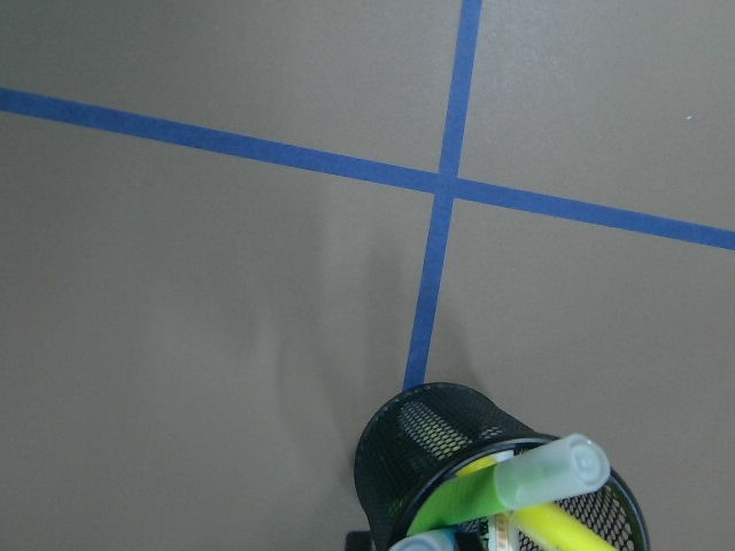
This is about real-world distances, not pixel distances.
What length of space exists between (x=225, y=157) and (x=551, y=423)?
20.9cm

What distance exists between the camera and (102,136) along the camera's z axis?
23.9 cm

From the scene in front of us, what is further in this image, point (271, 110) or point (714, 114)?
point (714, 114)

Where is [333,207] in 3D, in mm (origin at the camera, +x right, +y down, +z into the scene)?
(-16, -32, 254)

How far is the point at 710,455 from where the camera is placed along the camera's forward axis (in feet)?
0.94

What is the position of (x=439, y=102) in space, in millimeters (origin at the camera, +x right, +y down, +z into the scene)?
(35, -84, 261)

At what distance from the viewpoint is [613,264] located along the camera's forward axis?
10.84 inches

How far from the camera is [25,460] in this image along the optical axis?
0.24 m

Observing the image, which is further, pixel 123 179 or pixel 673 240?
pixel 673 240

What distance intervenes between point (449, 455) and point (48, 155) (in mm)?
212

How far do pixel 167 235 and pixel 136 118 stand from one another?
0.06 m

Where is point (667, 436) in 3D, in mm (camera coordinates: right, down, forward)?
(160, 87, 282)

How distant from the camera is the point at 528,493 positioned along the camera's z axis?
16.5 centimetres

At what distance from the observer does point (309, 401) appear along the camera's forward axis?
25.4 centimetres

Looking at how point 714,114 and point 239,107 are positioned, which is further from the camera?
point 714,114

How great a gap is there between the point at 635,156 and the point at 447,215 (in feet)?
0.35

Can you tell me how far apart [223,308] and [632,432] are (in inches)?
8.66

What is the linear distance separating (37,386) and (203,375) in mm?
72

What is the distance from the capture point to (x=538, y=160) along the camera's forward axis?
0.878ft

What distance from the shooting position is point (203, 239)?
24.6cm

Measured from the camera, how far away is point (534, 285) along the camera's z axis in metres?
0.27
